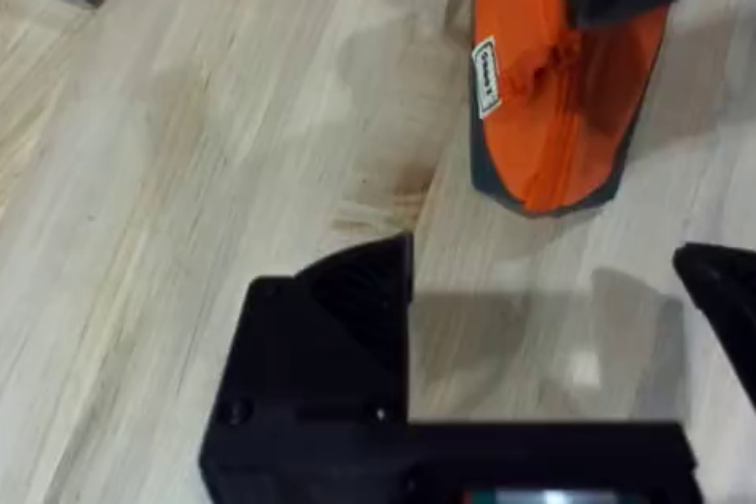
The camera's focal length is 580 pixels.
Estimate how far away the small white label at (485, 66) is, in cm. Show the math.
Real size: about 3.8 cm
Edges: (483, 41), (490, 113)
Apparent size = sqrt((490 - 483)^2 + (113 - 41)^2) = 72 px
Distance = focal length * real size / apparent size = 580 * 3.8 / 72 = 30.6 cm
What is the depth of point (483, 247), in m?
0.320
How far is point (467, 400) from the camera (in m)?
0.304
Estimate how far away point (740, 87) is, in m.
0.333
